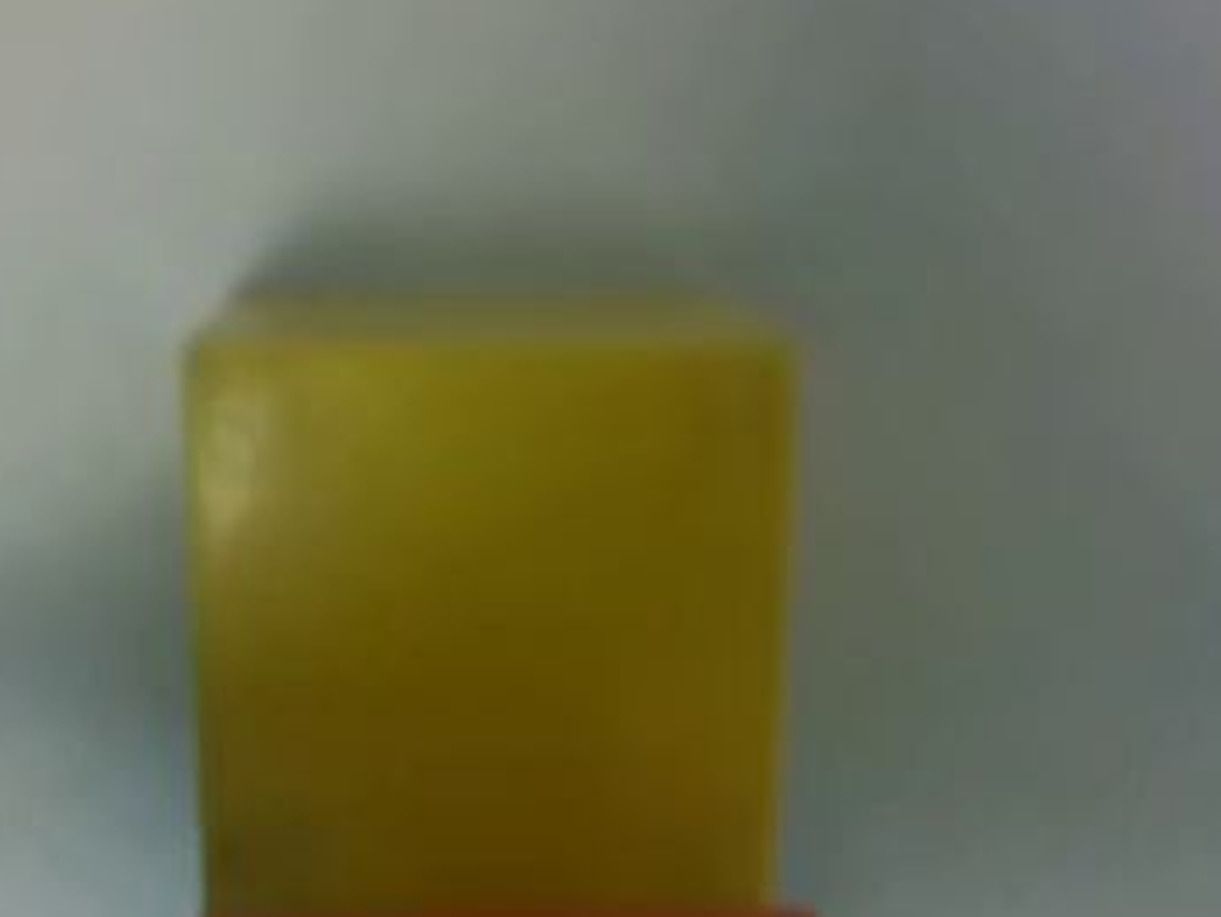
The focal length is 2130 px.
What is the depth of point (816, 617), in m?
0.182
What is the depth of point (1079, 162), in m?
0.173
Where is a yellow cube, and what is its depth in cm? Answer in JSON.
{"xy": [491, 614], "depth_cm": 14.4}
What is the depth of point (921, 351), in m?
0.177
